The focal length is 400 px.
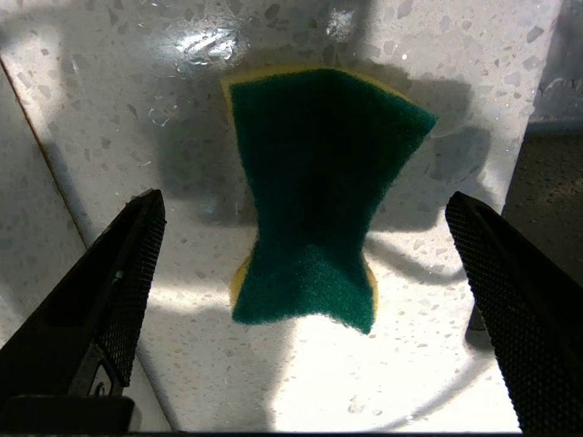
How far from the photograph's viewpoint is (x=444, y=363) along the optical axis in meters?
0.203

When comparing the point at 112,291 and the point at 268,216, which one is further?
the point at 268,216

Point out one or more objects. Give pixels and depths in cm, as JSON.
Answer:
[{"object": "sponge", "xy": [316, 194], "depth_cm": 13.0}]

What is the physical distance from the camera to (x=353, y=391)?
21.2 centimetres

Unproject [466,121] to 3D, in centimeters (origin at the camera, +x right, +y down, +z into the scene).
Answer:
(5.5, -3.1, 12.9)

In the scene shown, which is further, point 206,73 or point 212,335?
point 212,335

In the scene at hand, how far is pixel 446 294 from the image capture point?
0.571 ft

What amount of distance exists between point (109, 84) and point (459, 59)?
10.2 cm

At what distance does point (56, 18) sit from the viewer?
0.339 feet

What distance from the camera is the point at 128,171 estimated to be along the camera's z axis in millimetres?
131

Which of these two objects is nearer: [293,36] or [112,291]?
[112,291]

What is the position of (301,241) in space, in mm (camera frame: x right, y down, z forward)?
(3, 8, 140)

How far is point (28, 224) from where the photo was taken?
0.115m

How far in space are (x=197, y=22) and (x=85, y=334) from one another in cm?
8.2

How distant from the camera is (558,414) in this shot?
2.86 inches

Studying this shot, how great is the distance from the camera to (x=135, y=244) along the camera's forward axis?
0.317 feet

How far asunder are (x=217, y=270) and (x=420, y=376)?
0.126 meters

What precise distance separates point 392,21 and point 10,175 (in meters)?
0.115
